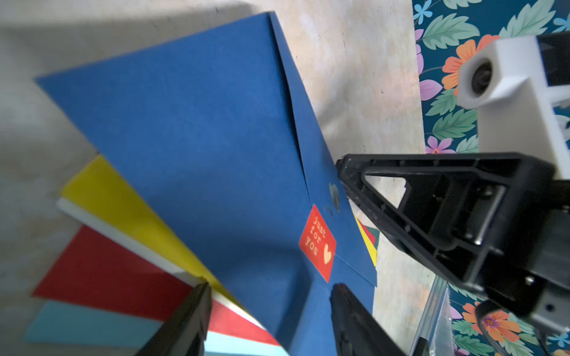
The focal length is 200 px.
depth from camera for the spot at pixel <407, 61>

32.9 centimeters

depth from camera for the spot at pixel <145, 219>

7.5 centimeters

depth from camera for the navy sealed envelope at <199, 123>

8.1 centimeters

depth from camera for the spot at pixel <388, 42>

27.5 centimeters

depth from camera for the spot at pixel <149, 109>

7.0 centimeters

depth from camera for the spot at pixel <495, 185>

9.5 centimeters

